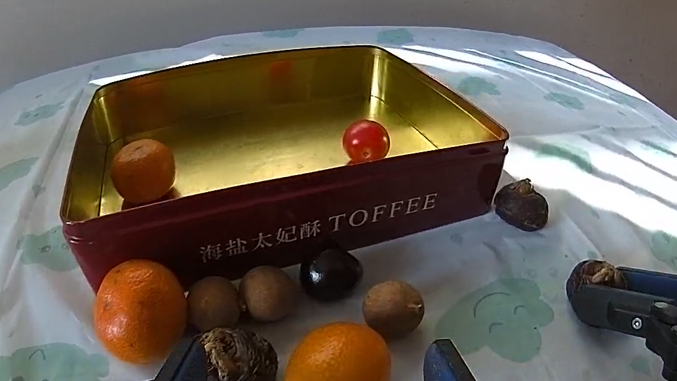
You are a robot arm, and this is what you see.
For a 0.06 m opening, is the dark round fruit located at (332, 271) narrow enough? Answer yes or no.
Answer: yes
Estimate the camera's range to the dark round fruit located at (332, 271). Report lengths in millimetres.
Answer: Looks like 172 mm.
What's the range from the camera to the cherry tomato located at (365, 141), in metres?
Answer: 0.245 m from the camera.
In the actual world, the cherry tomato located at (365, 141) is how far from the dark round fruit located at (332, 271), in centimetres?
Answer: Estimated: 10.7 cm.
